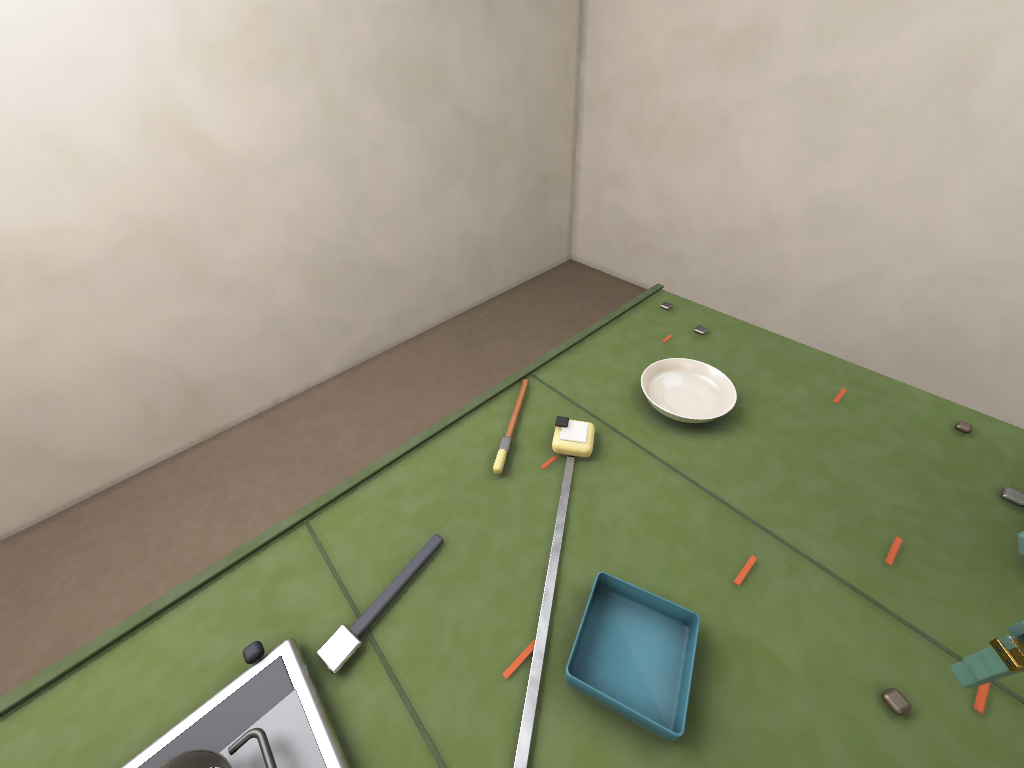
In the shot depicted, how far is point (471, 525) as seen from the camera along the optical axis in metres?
0.80

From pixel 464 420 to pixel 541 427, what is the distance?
0.19 meters

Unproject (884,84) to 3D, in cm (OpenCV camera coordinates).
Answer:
(145.5, -117.0, 157.7)

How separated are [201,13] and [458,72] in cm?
105.0

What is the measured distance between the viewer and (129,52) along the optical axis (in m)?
1.28

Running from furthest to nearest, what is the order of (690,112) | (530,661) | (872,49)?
(690,112) → (872,49) → (530,661)

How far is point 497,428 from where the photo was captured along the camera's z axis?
0.99 meters

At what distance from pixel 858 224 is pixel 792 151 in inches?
17.76

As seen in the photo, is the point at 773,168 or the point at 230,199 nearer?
the point at 230,199

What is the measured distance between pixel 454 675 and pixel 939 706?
2.249 feet

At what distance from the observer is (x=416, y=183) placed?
6.946ft

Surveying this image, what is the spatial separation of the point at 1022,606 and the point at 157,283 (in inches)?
99.84

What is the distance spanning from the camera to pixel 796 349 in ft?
3.76

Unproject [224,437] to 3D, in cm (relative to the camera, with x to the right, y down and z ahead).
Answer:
(-143.9, 26.8, 202.2)

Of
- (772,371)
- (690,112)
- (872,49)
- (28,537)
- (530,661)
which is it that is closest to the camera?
(530,661)

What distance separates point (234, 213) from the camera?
1.66 meters

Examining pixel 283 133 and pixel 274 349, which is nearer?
pixel 283 133

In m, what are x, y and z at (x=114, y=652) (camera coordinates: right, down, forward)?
(-0.656, 0.443, 0.666)

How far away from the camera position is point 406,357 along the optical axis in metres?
2.43

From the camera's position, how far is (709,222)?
2.33 m

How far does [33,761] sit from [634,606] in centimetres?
90.0

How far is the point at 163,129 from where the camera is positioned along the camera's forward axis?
1.41m

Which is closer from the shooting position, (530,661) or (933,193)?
(530,661)
